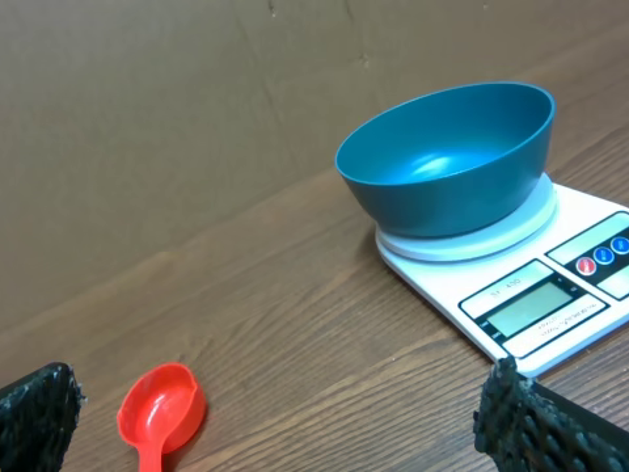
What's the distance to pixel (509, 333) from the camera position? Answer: 269 mm
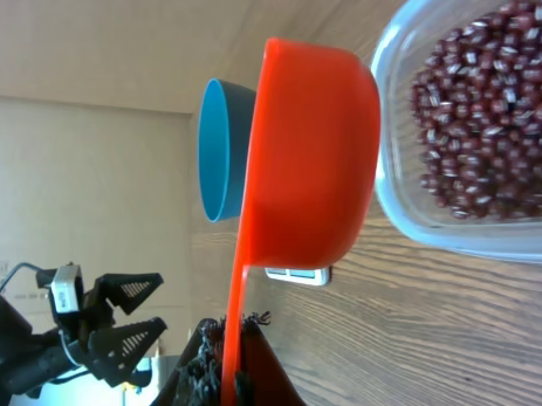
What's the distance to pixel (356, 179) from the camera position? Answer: 96 mm
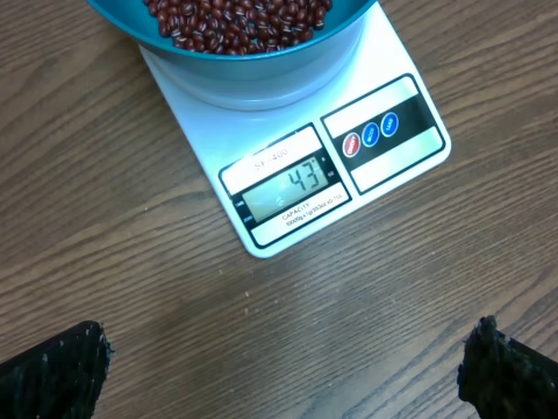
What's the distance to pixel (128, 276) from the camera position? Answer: 248 mm
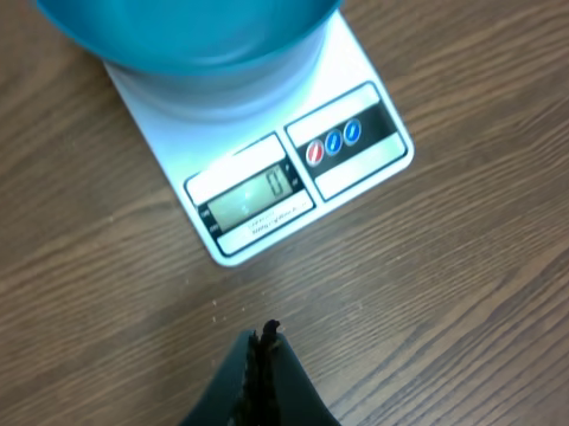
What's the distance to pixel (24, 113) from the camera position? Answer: 250 mm
